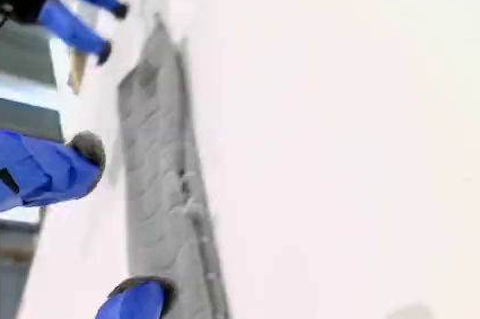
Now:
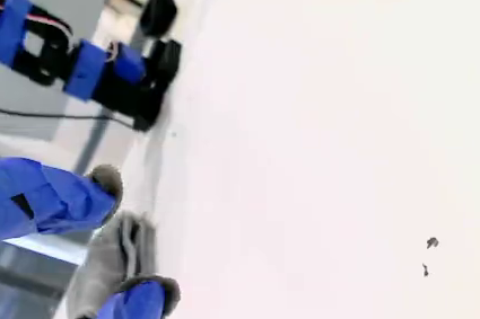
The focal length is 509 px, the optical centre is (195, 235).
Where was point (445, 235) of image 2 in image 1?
out of view
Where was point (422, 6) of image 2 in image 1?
out of view
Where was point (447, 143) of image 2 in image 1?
out of view
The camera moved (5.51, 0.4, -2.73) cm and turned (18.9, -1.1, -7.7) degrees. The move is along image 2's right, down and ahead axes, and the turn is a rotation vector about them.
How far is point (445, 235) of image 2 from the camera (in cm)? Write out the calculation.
Match in image 1: out of view, so can't triangulate
Depth ≈ 14.0 cm
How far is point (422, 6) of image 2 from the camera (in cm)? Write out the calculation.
Match in image 1: out of view, so can't triangulate
Depth ≈ 18.7 cm
